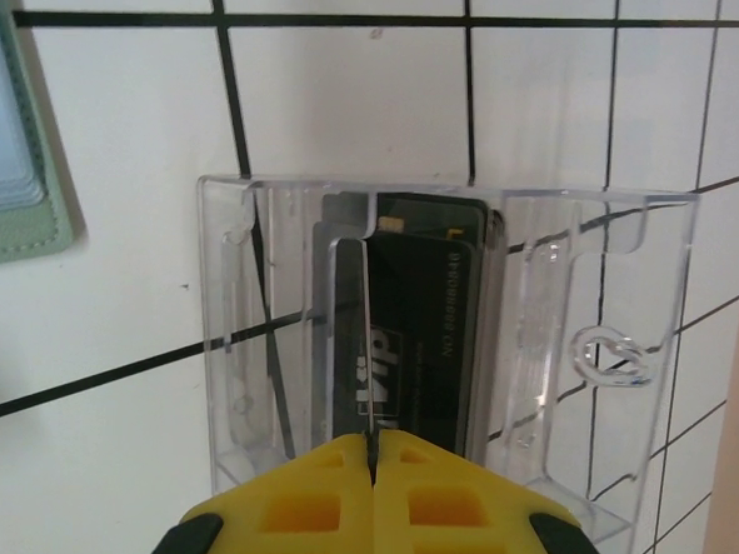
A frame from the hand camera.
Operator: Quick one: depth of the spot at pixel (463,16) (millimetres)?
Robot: 193 millimetres
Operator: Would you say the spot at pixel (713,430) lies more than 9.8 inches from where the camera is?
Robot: Yep
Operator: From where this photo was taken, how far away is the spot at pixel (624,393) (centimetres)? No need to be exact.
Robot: 33 centimetres
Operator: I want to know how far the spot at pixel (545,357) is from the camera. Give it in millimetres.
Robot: 272 millimetres
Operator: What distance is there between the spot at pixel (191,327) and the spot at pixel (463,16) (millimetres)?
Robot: 155 millimetres
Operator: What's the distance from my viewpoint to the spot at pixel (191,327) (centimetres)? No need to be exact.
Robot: 16 centimetres
